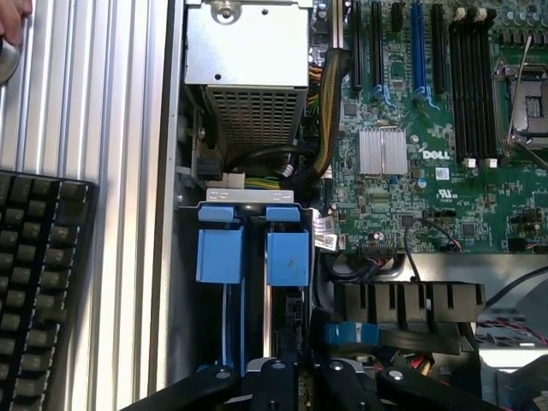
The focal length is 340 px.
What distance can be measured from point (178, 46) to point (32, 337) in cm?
26.1

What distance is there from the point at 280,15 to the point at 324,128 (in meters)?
0.084

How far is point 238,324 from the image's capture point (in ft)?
0.648

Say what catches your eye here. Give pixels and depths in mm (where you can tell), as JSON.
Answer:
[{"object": "black ribbed shroud", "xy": [411, 301], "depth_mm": 226}, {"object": "blue drive cage", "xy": [253, 291], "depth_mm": 200}, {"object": "black keyboard", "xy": [38, 282], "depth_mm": 283}, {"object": "blue cable connector", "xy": [351, 332]}]

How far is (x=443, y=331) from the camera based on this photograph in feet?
0.734

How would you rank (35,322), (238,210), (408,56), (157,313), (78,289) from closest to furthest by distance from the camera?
(157,313), (238,210), (35,322), (78,289), (408,56)

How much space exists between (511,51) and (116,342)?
1.554ft

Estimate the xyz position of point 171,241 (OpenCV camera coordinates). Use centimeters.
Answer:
(-4.6, 1.4, 15.3)

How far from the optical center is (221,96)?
177 millimetres

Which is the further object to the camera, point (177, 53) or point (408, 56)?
point (408, 56)

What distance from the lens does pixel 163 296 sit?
0.486 ft

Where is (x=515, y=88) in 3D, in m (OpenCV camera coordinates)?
(0.215, -0.107, 0.295)

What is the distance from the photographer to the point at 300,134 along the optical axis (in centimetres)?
30.9

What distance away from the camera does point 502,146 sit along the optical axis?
12.51 inches

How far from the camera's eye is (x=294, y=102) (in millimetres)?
183

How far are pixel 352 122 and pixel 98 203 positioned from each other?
25.4 centimetres

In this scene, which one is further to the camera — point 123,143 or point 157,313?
point 123,143

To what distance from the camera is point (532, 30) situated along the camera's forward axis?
33.4 cm
